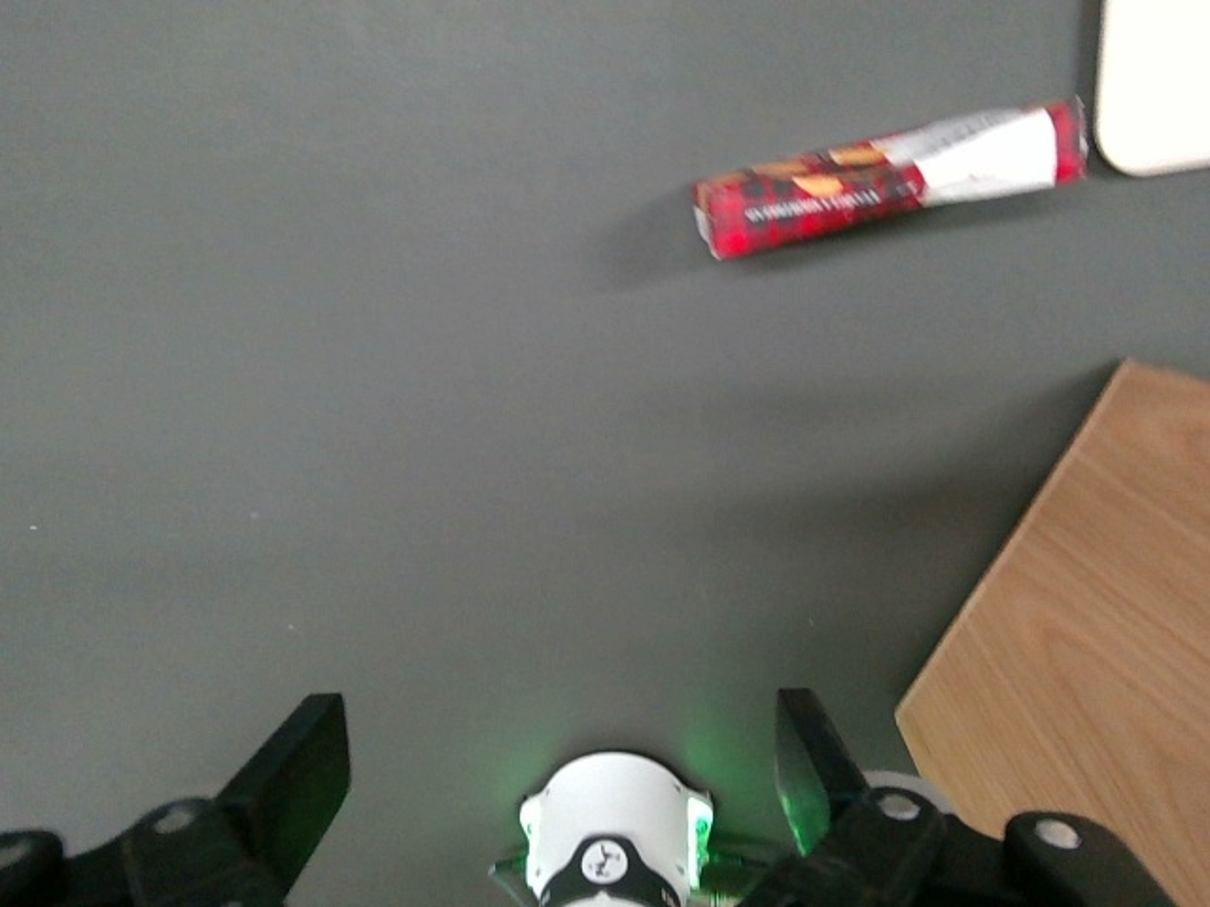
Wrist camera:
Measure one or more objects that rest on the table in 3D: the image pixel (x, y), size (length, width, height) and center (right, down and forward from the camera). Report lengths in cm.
red biscuit package: [989, 154], [21.3, 4.7, 11.2], [16.2, -17.0, 45.5] cm

